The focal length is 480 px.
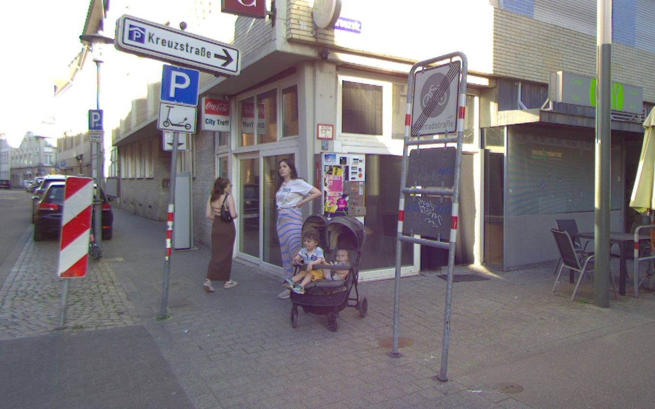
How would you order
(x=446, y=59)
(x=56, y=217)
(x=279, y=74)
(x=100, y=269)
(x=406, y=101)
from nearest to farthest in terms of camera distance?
(x=446, y=59) < (x=406, y=101) < (x=56, y=217) < (x=279, y=74) < (x=100, y=269)

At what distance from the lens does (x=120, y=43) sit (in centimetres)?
530

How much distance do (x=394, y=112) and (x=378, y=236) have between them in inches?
43.5

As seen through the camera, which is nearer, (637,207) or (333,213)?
(333,213)

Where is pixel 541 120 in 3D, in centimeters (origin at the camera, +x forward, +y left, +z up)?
(757, -354, 133)

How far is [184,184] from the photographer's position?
36.1 ft

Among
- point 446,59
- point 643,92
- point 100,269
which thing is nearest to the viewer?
point 446,59

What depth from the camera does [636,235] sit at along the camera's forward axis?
6.17 metres

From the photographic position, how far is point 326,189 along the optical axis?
6436 millimetres

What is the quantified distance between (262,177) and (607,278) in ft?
19.1

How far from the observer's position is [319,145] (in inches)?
263

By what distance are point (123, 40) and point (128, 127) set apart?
13607 millimetres

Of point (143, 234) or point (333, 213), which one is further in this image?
point (143, 234)

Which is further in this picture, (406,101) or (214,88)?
(214,88)

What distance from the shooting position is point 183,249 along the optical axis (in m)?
10.7

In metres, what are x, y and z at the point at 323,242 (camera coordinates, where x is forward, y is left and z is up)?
(5.46, 0.03, -0.41)

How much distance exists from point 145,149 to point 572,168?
53.5ft

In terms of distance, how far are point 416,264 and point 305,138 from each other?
9.01ft

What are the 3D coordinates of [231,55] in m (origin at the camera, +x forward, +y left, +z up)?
(6.10, 1.21, 1.80)

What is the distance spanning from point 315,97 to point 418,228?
3.07 meters

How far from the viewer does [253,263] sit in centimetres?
845

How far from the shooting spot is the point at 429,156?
13.6 feet

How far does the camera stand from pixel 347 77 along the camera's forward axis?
7.01 m
